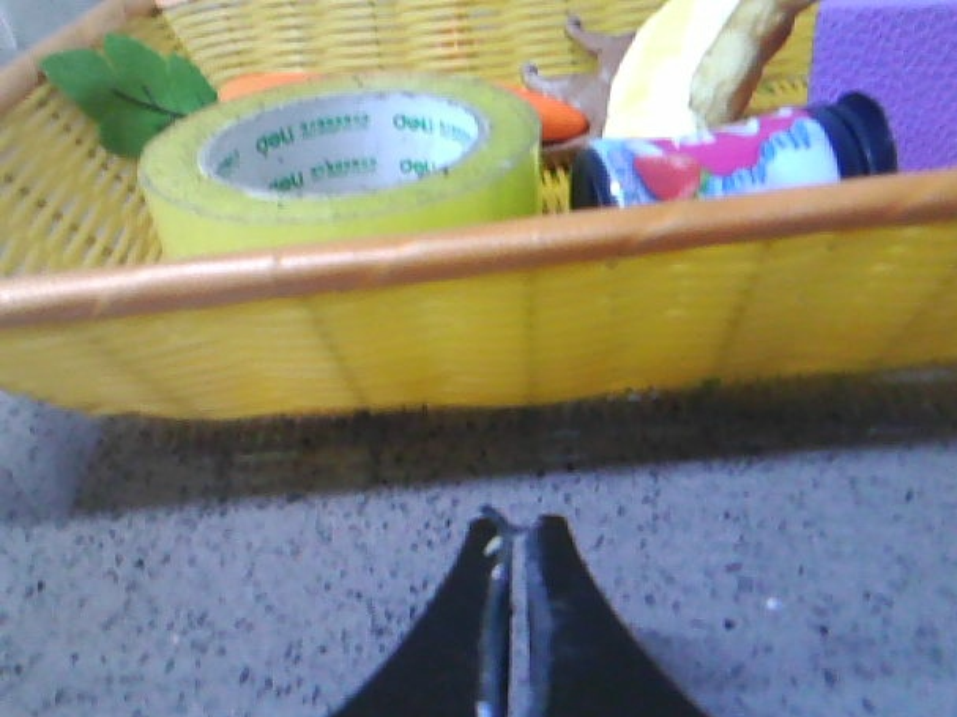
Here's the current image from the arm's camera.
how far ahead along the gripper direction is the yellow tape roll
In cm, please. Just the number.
17.4

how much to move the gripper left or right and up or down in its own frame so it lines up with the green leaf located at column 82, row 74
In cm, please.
left: 15.3, then up: 6.9

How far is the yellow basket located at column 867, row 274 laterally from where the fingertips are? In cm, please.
right: 7.1

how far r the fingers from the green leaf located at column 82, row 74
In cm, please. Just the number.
26.5

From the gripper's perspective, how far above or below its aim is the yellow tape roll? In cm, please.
up: 4.5

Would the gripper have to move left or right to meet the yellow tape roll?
left

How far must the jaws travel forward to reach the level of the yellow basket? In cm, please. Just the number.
5.1

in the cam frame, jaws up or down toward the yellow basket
up

